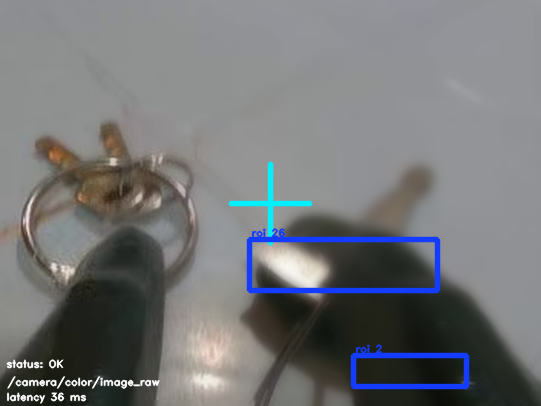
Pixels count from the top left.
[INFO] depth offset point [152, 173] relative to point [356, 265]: 0.06 m.
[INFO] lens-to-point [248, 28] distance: 0.23 m.
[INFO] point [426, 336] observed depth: 0.07 m.
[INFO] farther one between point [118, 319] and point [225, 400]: Point [225, 400].
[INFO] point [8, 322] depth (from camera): 0.12 m.
